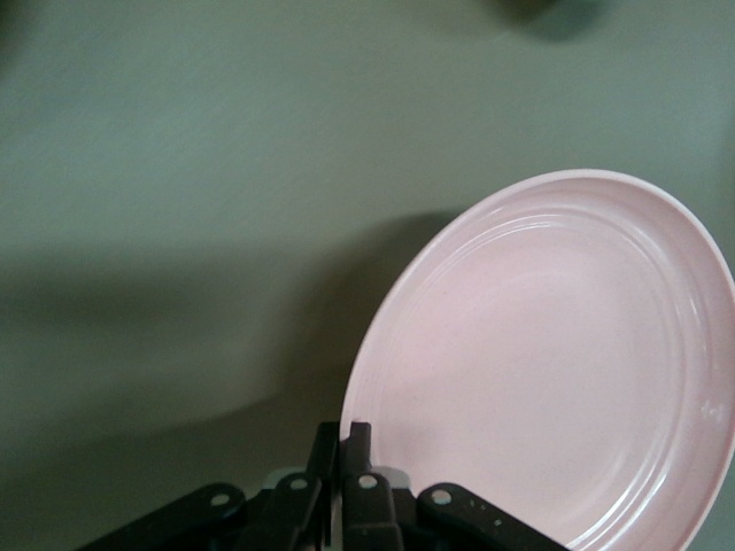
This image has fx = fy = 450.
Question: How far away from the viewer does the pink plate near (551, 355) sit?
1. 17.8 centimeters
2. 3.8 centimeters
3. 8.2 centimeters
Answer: 1

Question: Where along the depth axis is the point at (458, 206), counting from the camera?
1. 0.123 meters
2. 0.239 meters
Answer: 2

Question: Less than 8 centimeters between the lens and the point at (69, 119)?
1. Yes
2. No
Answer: 2

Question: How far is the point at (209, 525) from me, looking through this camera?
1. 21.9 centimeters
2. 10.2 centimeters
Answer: 2

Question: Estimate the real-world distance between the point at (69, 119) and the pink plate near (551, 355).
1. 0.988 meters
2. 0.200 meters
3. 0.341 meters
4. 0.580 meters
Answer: 2

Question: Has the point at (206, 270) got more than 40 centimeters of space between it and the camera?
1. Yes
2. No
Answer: 2

